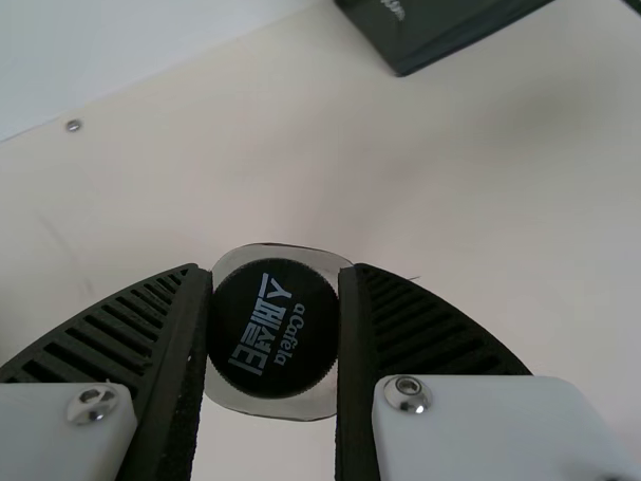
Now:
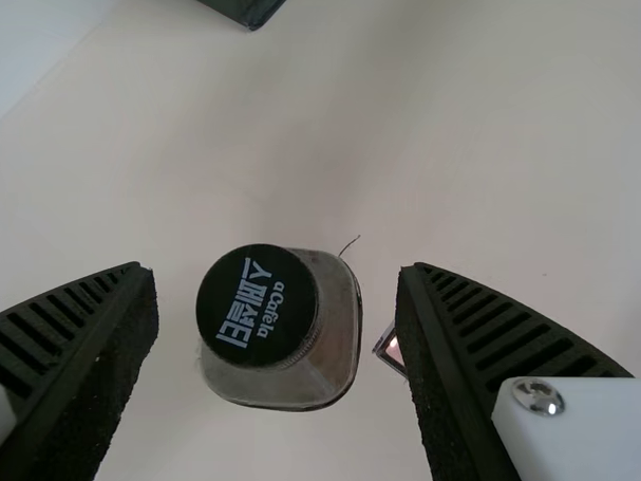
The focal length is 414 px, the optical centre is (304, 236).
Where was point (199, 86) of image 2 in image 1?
[338, 103]
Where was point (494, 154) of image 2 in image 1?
[555, 259]
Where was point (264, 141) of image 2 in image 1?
[373, 169]
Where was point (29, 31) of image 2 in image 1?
[228, 10]
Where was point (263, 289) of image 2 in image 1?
moved
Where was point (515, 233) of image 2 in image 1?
[547, 328]
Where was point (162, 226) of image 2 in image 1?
[267, 202]
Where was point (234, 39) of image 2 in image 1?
[381, 77]
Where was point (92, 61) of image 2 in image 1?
[261, 49]
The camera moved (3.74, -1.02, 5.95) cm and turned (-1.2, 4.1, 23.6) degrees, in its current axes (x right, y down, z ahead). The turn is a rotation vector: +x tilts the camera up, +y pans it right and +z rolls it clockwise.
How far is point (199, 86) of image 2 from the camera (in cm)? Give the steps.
Match in image 1: (338, 103)
Lens distortion: small
With the camera's turn undone = (338, 103) rotated by (1.2, -4.1, -23.6) degrees = (251, 97)
Parallax in x = 251 - 199 = 52 px
Pixels from centre = 251 - 304 = -53 px
Depth = (focal length × move right - pixels from centre × move ahead) / parallax = (414 × 3.74 - (-53) × 5.95) / 52 = (1548.36 - (-315.35)) / 52 = 1863.71 / 52 = 35.8 cm
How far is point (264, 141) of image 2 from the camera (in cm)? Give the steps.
Match in image 1: (373, 169)
Lens distortion: small
With the camera's turn undone = (373, 169) rotated by (1.2, -4.1, -23.6) degrees = (310, 145)
Parallax in x = 310 - 264 = 46 px
Pixels from centre = 310 - 304 = 6 px
Depth = (focal length × move right - pixels from centre × move ahead) / parallax = (414 × 3.74 - 6 × 5.95) / 46 = (1548.36 - 35.7) / 46 = 1512.66 / 46 = 32.9 cm
